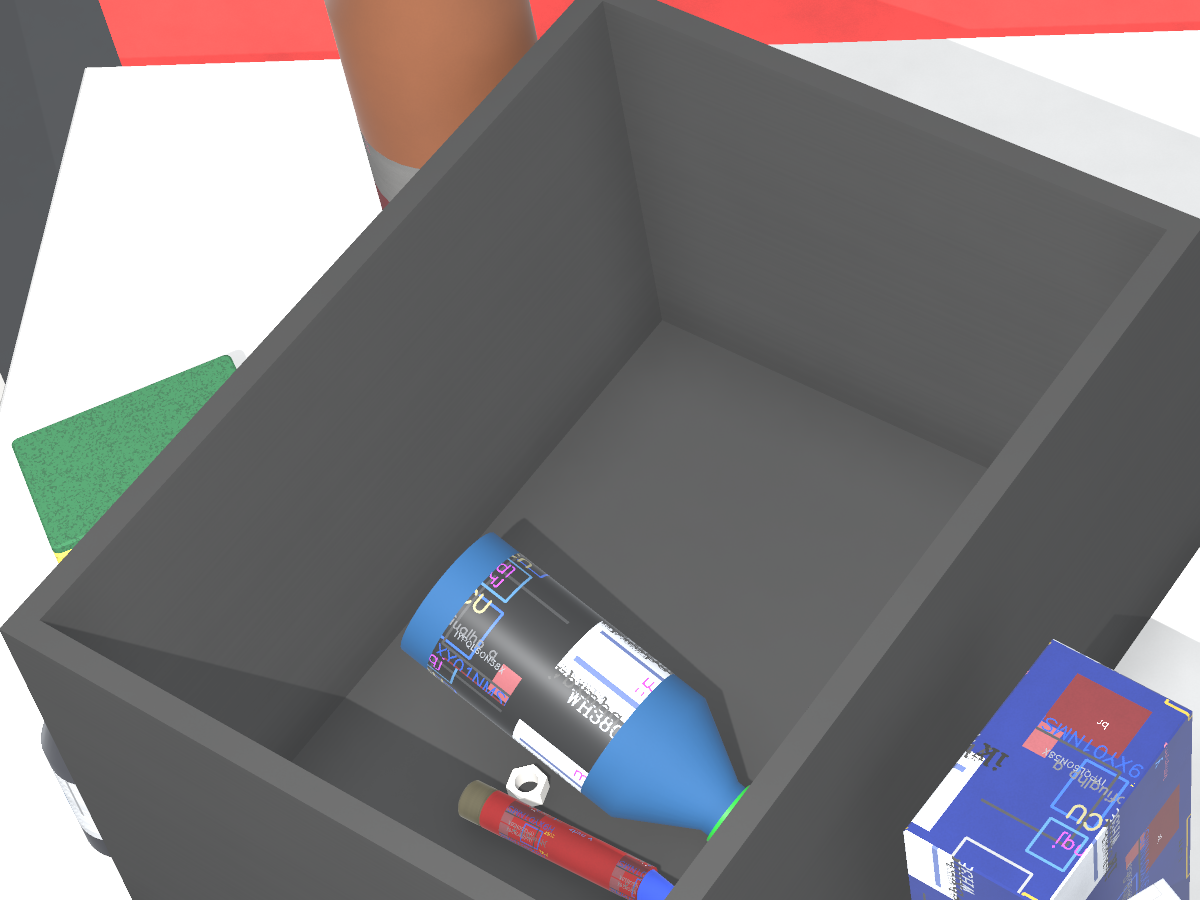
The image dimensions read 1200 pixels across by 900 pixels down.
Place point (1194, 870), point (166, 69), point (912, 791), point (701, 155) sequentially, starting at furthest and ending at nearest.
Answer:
point (166, 69) > point (701, 155) > point (1194, 870) > point (912, 791)

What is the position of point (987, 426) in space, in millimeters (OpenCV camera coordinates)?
(176, -11, 1475)

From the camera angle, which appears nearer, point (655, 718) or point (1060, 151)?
point (655, 718)

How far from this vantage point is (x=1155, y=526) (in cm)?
139.5

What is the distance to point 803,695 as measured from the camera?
143.8cm

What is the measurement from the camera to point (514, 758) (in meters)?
1.439

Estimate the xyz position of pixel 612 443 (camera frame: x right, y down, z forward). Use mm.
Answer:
(6, -3, 1540)

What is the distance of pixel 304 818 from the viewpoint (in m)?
1.192

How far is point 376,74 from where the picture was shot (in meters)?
1.414

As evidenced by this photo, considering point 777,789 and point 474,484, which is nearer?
point 777,789

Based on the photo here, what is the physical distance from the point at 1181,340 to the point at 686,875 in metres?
0.338

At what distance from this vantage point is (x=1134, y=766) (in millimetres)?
1200

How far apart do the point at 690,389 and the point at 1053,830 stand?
0.421 m

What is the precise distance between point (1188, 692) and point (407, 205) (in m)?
0.401

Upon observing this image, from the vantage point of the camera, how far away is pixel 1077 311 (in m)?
1.368

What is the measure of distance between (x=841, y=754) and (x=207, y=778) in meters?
0.240

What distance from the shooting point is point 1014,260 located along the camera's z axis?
53.88 inches

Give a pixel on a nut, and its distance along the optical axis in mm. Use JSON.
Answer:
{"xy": [524, 777], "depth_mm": 1427}
